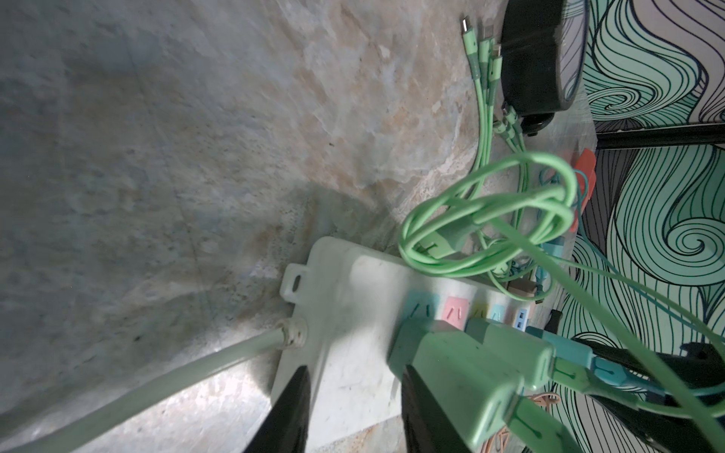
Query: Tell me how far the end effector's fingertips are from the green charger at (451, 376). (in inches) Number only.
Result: 1.5
